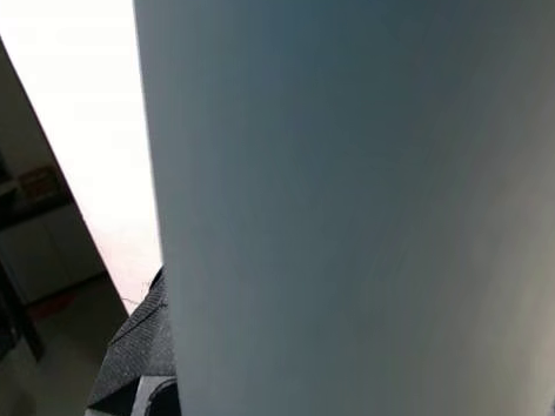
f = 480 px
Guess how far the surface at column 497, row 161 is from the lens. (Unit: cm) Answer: Approx. 4.7 centimetres
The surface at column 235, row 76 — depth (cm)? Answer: Approx. 4.5 centimetres
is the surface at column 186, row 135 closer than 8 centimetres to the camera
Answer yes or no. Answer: Yes
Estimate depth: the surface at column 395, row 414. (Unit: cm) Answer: Approx. 6.0 centimetres
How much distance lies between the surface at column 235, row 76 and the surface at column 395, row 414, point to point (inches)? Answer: Approx. 1.8 inches
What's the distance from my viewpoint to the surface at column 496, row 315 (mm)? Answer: Approx. 56 millimetres
